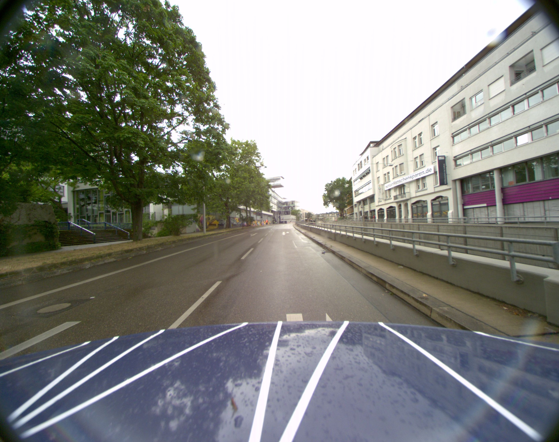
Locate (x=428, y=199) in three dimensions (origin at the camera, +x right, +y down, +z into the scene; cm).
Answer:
(2262, -355, 2994)

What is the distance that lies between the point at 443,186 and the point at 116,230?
4346 centimetres

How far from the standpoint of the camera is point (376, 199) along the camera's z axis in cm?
4607

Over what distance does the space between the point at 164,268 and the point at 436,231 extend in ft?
56.5

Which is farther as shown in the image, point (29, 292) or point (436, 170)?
point (436, 170)

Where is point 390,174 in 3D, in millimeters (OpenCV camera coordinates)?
(22543, -9932, 40398)

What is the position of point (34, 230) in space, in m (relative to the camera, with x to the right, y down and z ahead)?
(-17.21, 0.49, 13.74)

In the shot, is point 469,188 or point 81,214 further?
point 81,214

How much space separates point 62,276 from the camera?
22.1ft

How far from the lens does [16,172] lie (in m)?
7.72

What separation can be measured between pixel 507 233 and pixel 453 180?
20.4m

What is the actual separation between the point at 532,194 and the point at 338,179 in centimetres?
6204

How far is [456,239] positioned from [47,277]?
1990cm

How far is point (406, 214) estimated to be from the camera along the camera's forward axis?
35468 mm

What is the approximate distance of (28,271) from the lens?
654 centimetres

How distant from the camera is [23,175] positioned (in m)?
7.85

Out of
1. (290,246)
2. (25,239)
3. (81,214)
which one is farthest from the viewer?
(81,214)

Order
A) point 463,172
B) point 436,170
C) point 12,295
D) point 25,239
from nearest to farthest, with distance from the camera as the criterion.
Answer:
point 12,295 < point 25,239 < point 463,172 < point 436,170

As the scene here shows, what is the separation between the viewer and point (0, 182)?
648cm

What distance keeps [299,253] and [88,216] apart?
1716 inches

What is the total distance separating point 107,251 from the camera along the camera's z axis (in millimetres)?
10607

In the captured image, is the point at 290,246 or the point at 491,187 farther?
the point at 491,187

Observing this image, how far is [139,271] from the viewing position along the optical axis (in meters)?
7.25
